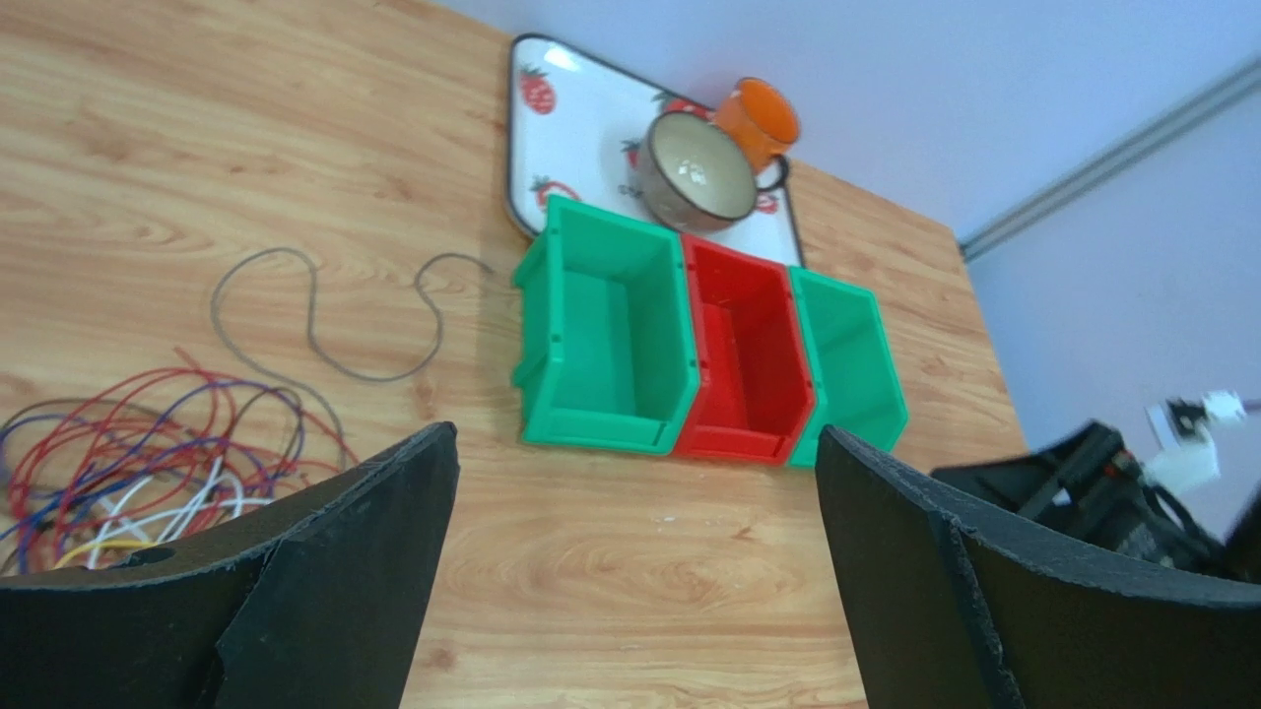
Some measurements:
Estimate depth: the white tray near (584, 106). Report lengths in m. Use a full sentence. The depth of the white tray near (584, 106) is 0.664 m.
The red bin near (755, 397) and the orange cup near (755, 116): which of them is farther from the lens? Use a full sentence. Between the red bin near (755, 397) and the orange cup near (755, 116), the object deeper in the scene is the orange cup.
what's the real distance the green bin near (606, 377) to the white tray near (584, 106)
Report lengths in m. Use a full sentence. The actual distance between the green bin near (606, 377) and the white tray near (584, 106) is close to 0.308 m.
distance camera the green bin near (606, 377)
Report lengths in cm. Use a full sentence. The camera sees the green bin near (606, 377) at a depth of 53.5 cm.
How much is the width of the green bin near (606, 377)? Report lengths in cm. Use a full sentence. The width across the green bin near (606, 377) works out to 13.0 cm.
